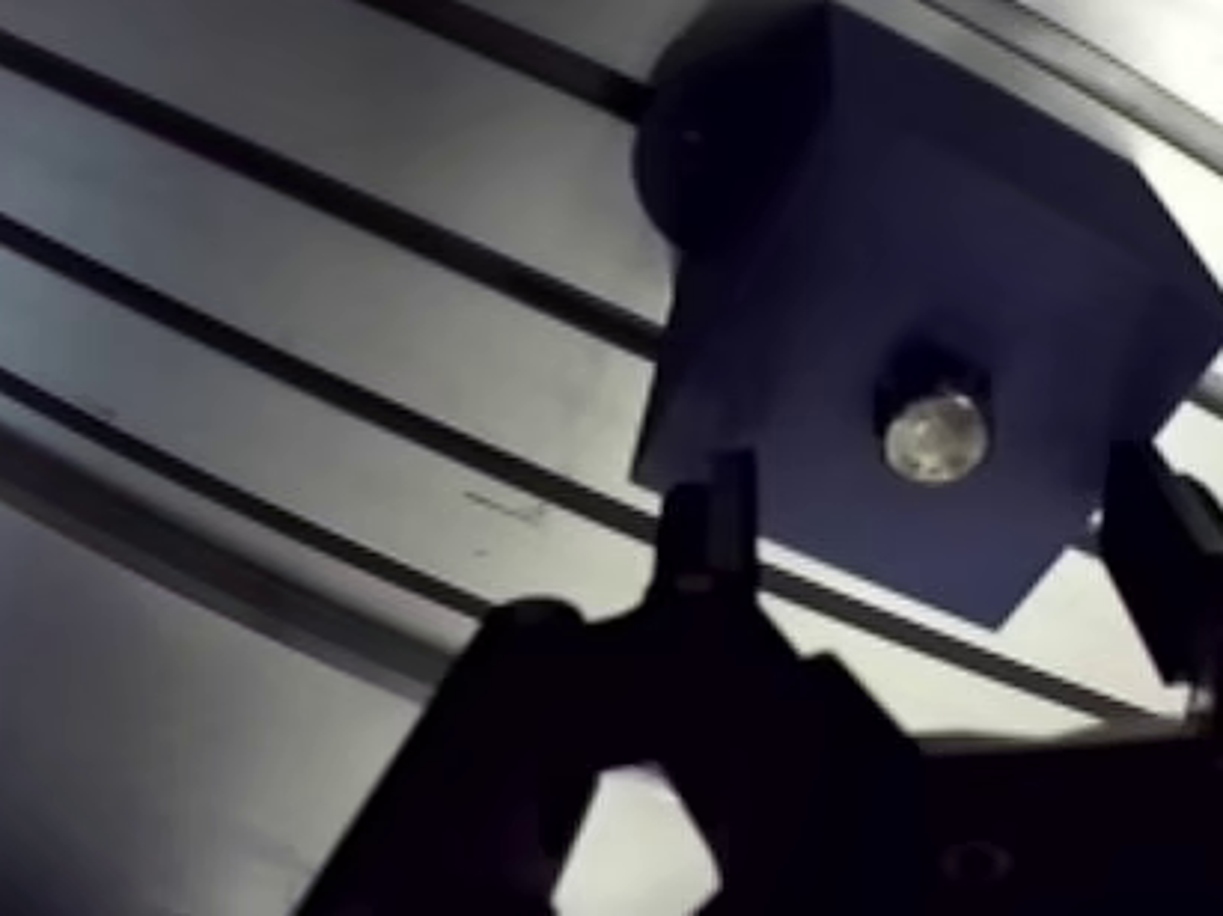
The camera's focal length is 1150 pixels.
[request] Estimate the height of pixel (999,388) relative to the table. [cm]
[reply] Its height is 7.1 centimeters.
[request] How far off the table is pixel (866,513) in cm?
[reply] Its height is 7.4 centimeters.
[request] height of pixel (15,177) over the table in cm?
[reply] Its height is 0.0 centimeters.
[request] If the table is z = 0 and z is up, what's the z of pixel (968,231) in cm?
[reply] Its height is 7.1 centimeters.
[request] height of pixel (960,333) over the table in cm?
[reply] Its height is 7.2 centimeters.
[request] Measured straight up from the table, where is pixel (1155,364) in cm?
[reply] Its height is 7.1 centimeters.
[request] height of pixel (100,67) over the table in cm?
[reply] Its height is 0.0 centimeters.
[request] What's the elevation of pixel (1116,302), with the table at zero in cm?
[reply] Its height is 7.1 centimeters.
